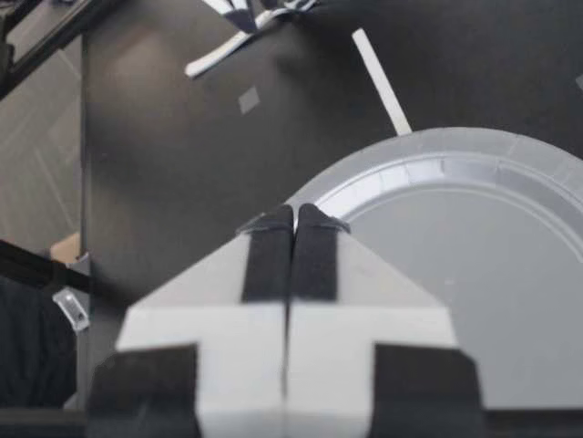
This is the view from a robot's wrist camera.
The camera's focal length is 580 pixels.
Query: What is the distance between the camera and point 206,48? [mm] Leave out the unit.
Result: 582
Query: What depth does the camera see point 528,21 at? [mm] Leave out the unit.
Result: 367
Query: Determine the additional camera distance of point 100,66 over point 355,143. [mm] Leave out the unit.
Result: 304
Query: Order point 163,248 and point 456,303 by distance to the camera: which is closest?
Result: point 456,303
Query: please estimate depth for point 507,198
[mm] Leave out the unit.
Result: 323
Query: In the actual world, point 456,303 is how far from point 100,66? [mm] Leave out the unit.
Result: 565
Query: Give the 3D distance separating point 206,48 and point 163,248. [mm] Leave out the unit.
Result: 219
